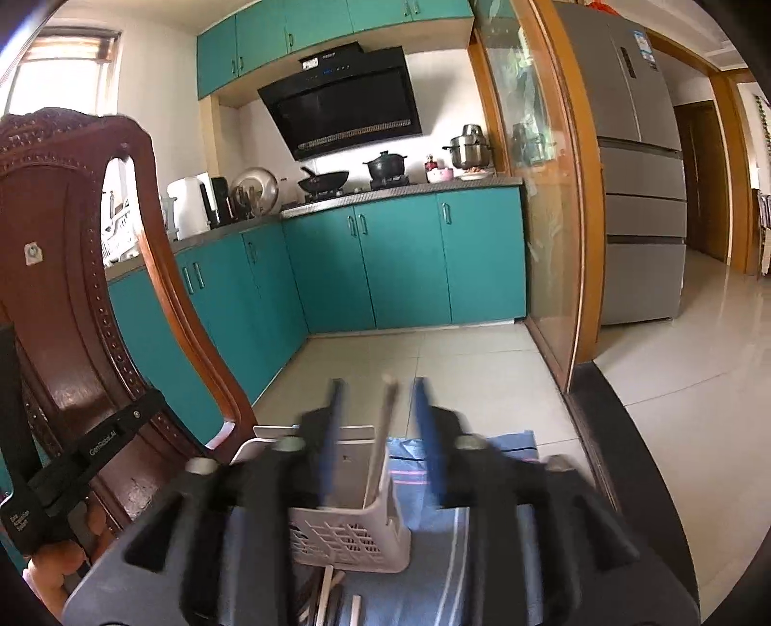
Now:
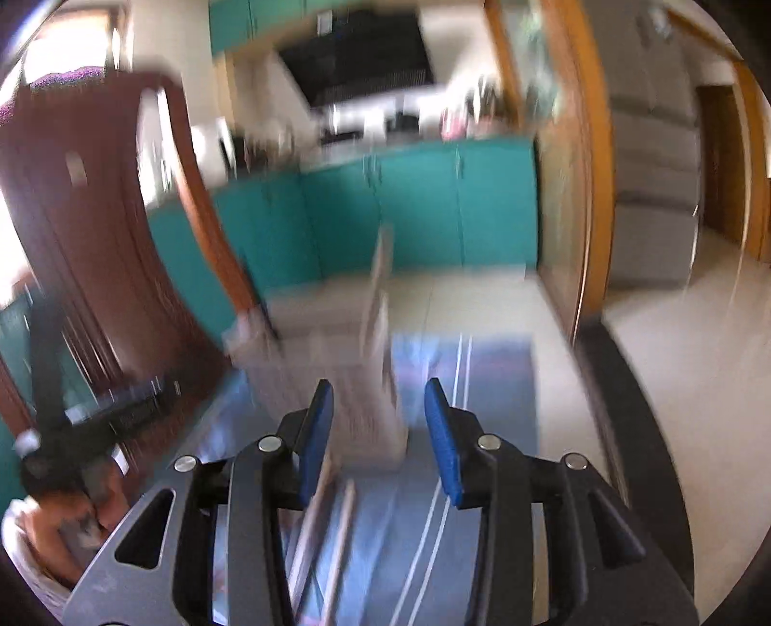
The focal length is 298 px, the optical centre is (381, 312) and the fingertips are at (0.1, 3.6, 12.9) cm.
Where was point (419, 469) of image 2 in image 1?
[425, 579]
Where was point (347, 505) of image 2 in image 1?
[354, 611]
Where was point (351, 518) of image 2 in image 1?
[360, 618]
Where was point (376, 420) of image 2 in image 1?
[379, 548]
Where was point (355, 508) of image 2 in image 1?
[363, 610]
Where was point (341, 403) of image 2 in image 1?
[342, 538]
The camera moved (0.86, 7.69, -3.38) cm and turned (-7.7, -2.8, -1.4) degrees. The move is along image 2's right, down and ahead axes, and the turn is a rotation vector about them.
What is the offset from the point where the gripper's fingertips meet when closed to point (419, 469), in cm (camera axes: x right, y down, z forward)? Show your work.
In image 1: (425, 579)
Lens distortion: too large to triangulate
Depth ≈ 27.1 cm
Right of the camera ≈ 3.9 cm
Down from the camera ≈ 15.9 cm
From the fingertips = (right, down, depth) - fingertips = (3.9, 15.9, 27.1) - (0.1, 3.6, 12.9) = (3.8, 12.3, 14.2) cm
Would the fingertips close on that exact spot? no
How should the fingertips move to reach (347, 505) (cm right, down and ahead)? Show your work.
In image 1: (354, 611)
Lens distortion: too large to triangulate
Depth ≈ 24.8 cm
Right of the camera ≈ -3.4 cm
Down from the camera ≈ 19.1 cm
From the fingertips = (right, down, depth) - fingertips = (-3.4, 19.1, 24.8) - (0.1, 3.6, 12.9) = (-3.5, 15.5, 11.9) cm
Would the fingertips close on that exact spot? no
